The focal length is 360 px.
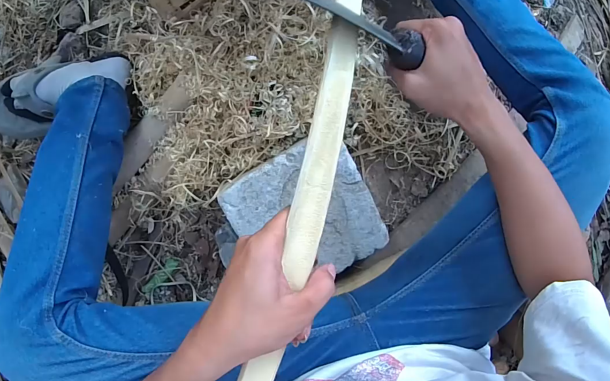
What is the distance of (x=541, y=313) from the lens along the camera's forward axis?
26.0 cm

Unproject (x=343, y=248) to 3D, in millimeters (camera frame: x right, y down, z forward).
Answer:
(58, 85, 517)

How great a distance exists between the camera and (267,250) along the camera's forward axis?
0.248 metres

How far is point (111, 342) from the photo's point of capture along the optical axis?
11.76 inches

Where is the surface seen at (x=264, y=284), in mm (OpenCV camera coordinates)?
(-27, 65, 238)

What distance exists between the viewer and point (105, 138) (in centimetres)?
41.7

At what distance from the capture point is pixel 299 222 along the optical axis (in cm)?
26.9

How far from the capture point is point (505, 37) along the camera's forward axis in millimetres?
397

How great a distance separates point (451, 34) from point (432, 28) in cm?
1.8

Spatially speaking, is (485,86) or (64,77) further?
(64,77)

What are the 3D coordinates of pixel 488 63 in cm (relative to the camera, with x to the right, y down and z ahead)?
(27.7, -17.8, 44.4)

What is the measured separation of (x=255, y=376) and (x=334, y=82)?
247mm

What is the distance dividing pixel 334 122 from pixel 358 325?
241mm

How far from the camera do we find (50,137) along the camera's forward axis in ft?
1.233

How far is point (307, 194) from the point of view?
0.270m

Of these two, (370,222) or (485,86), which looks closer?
(485,86)

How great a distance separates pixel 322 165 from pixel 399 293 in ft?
0.690

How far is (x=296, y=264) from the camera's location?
0.269 meters

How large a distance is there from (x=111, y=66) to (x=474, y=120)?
490 millimetres

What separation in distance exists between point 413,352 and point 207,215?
38.3 cm
